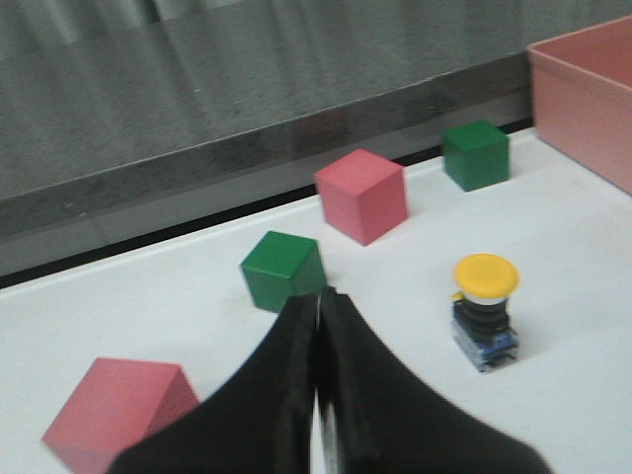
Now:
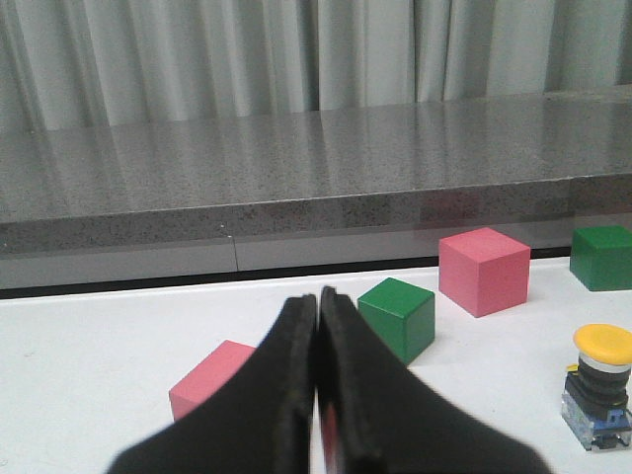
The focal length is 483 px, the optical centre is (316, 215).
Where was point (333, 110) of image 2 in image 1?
[176, 18]
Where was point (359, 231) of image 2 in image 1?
[230, 177]
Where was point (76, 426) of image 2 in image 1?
out of view
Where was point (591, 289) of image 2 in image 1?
[465, 190]
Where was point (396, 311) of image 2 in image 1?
[282, 271]
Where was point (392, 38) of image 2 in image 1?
out of view
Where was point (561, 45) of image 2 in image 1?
out of view
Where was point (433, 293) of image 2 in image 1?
[315, 241]
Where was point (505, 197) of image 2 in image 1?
[373, 112]
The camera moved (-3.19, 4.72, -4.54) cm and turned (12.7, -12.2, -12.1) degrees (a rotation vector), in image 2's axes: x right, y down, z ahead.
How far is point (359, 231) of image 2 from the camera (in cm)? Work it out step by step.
Match in image 1: (230, 177)
Lens distortion: small
With the camera's turn undone = (230, 177) rotated by (-12.7, 12.2, 12.1) degrees = (332, 278)
Shift in y = 278 - 231 = 47 px
Pixels from centre = 278 - 215 = 63 px
Depth = (focal length * move down - pixels from centre * move ahead) / shift = (483 * 4.72 - 63 * (-4.54)) / 47 = (2279.76 - (-286.02)) / 47 = 2565.78 / 47 = 54.6 cm
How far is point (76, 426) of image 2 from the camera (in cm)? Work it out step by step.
Match in image 1: out of view, so can't triangulate
Depth ≈ 37.2 cm
